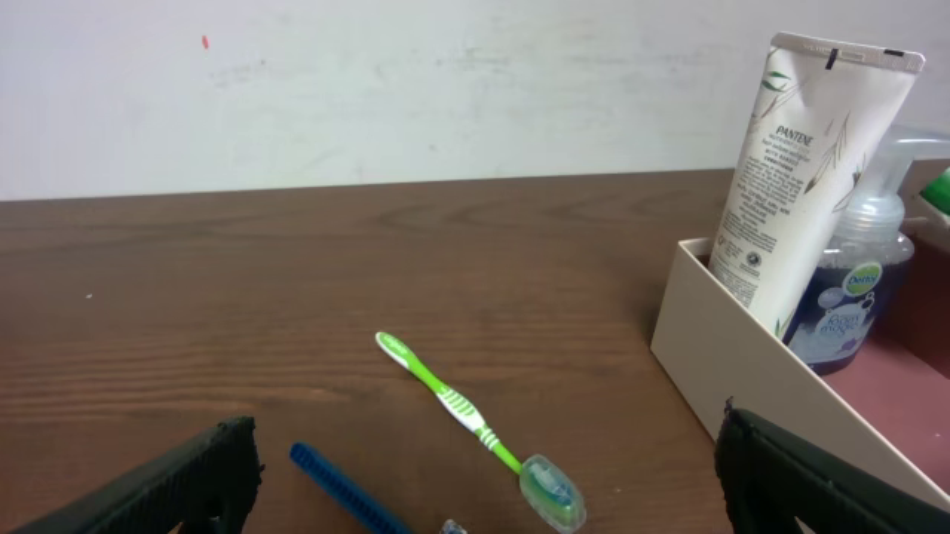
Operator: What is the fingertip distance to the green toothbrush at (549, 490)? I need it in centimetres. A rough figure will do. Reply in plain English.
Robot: About 16 cm.
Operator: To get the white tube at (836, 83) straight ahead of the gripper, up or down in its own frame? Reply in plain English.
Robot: To aim directly at the white tube at (836, 83), the end effector must shift, in its own frame, up.
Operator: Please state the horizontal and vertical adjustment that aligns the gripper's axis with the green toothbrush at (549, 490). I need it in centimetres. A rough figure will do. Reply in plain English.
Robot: Move the gripper 4 cm to the right and 13 cm down.
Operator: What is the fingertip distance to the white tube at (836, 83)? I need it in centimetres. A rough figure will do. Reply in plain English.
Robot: About 22 cm.
